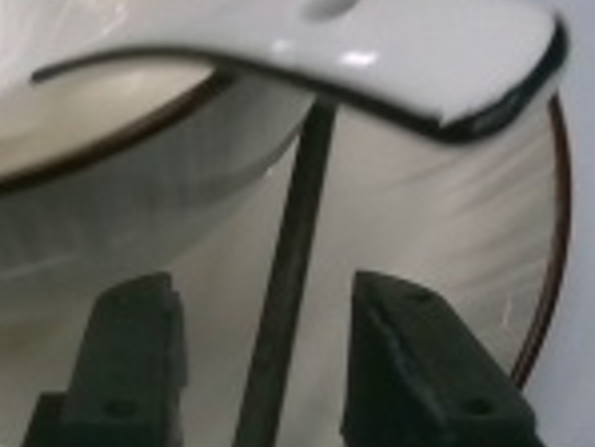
Query: Which of the two, the spot at (5, 409) or the spot at (241, 109), is further from the camera?
Result: the spot at (5, 409)
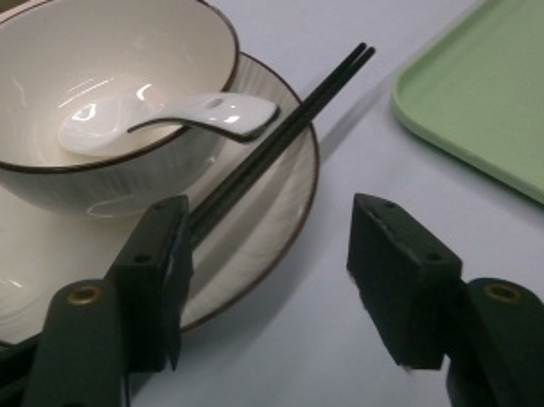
Query: Which of the two, the spot at (115, 174) or the spot at (234, 354), is further from the camera?
Result: the spot at (234, 354)
